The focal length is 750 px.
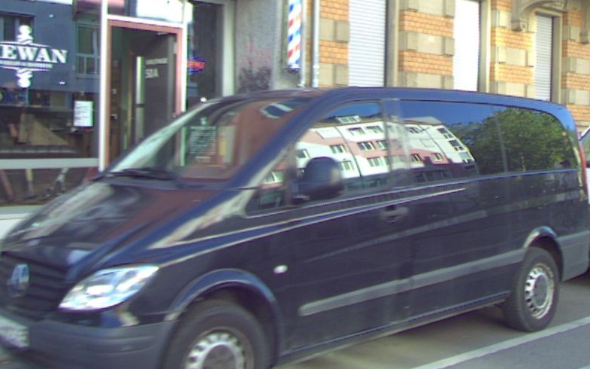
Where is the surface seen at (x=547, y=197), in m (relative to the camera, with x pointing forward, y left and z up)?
(6.17, -2.07, -0.10)

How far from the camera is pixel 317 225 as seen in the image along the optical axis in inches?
170

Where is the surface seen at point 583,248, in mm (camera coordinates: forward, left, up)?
(6462, -2465, -521)

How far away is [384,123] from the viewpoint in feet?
16.3

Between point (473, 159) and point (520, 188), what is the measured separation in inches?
19.1

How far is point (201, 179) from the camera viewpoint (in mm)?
4186

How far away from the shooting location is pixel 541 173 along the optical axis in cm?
598

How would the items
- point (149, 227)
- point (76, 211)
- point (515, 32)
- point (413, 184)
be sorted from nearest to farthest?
point (149, 227) → point (76, 211) → point (413, 184) → point (515, 32)

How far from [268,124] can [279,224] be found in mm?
663

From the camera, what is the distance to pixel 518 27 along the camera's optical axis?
13.5 m

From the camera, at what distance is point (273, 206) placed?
412 centimetres

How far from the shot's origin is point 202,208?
154 inches

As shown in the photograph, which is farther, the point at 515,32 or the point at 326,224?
the point at 515,32

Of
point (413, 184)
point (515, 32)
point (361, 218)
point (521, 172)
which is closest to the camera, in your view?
point (361, 218)

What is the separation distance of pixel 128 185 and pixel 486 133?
8.70 ft

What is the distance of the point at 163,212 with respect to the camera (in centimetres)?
389

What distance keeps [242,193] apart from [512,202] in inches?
99.5

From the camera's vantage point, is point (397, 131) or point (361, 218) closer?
point (361, 218)

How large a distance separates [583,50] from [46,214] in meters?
13.1

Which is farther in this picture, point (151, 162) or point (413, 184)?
point (151, 162)

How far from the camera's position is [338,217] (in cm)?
450

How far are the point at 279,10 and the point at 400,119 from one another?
5276 millimetres

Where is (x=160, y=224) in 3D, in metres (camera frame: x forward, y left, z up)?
(3.86, 0.70, -0.19)
